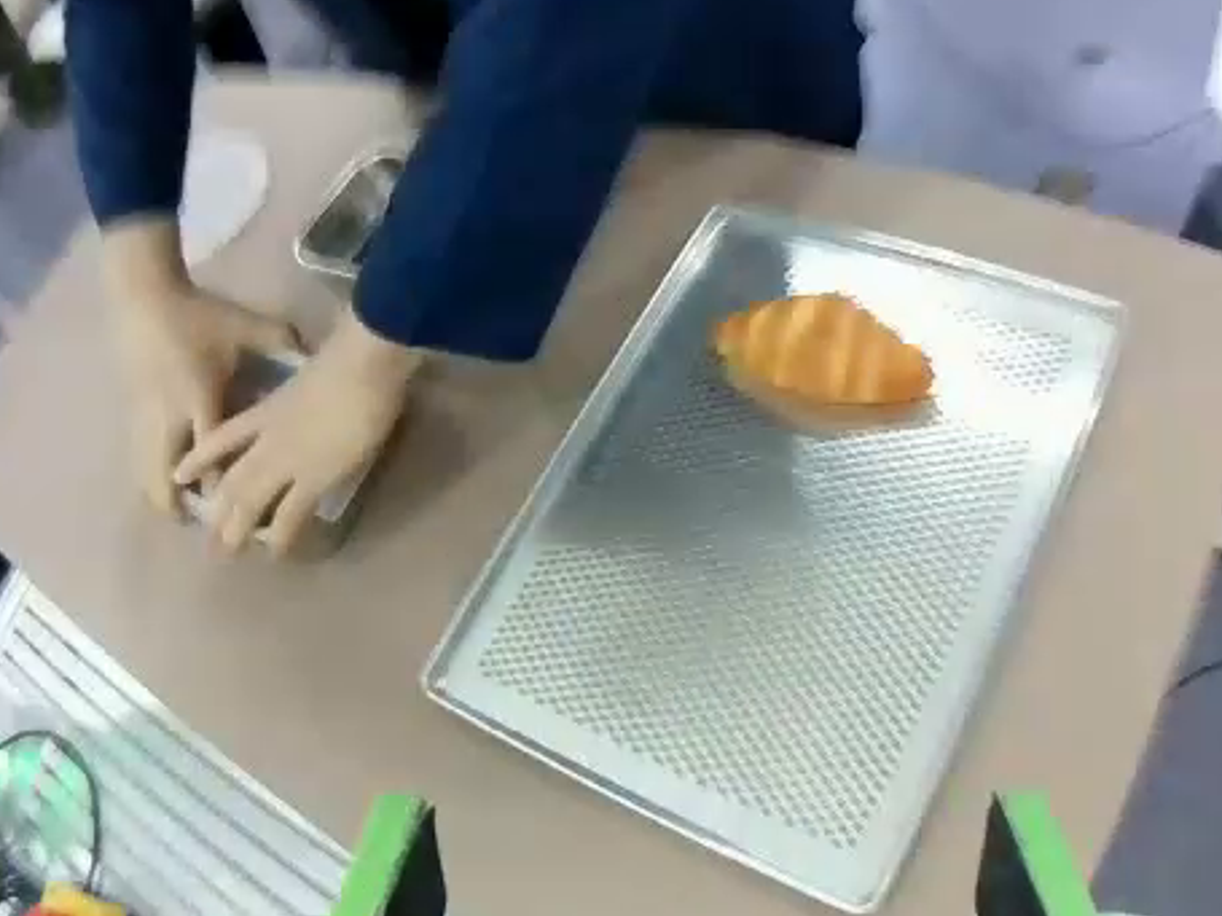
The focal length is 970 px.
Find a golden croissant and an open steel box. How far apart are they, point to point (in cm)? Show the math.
Golden croissant: pixel (825, 353), depth ≈ 57.7 cm
Open steel box: pixel (353, 208), depth ≈ 76.5 cm
Gap across the image ≈ 41.2 cm
Depth gap = 76.5 - 57.7 = 18.8 cm
Total distance = sqrt(gap across the image^2 + depth gap^2) = sqrt(41.2^2 + 18.8^2) = 45.3 cm
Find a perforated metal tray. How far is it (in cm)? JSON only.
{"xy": [758, 621], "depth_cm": 56.0}
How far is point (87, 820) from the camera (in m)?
0.775
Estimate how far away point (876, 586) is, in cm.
55.3
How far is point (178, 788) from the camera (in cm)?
76.3
